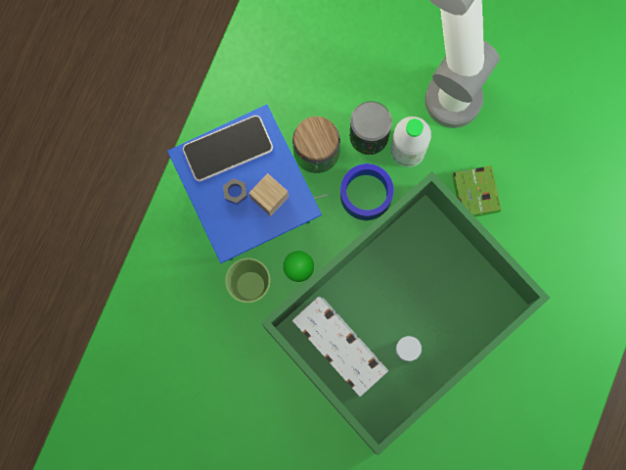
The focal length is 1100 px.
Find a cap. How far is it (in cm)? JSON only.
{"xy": [408, 349], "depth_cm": 197.3}
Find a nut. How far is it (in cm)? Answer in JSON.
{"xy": [230, 186], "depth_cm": 192.8}
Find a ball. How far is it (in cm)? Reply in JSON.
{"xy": [298, 266], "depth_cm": 197.8}
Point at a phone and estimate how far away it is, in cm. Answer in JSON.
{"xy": [227, 148], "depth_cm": 194.3}
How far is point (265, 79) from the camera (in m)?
2.098
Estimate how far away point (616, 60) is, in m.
2.098
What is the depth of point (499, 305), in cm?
201.6
